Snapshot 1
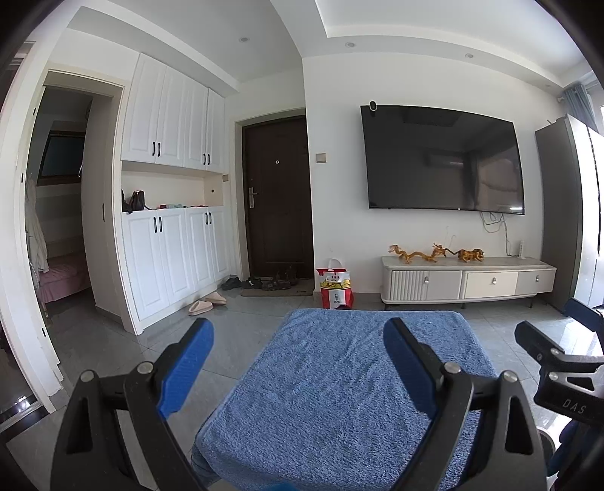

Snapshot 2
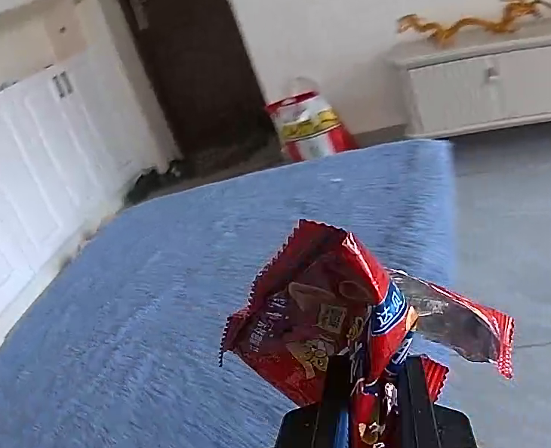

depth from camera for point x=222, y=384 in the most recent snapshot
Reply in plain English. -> About 0.34 meters.
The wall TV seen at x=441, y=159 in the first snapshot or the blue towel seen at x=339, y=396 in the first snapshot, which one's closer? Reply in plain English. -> I'd say the blue towel.
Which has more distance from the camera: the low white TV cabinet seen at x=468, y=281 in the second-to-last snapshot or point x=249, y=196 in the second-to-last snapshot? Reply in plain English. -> That would be point x=249, y=196 in the second-to-last snapshot.
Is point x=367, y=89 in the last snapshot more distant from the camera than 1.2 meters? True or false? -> True
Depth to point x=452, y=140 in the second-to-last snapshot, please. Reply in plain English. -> Roughly 1.44 meters.
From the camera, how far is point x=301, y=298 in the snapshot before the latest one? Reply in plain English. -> It's roughly 2.16 meters from the lens.
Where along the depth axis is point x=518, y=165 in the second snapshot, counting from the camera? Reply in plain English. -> I'd estimate 1.35 meters.
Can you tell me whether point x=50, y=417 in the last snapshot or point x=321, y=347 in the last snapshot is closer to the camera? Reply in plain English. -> Going with point x=321, y=347 in the last snapshot.
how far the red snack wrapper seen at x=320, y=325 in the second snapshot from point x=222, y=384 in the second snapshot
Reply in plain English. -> Looks like 0.26 meters.
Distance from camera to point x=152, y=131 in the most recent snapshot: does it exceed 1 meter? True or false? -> True
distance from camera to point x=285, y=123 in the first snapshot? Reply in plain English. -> Close to 2.47 meters.
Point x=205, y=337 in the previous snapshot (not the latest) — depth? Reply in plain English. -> 0.11 meters from the camera.
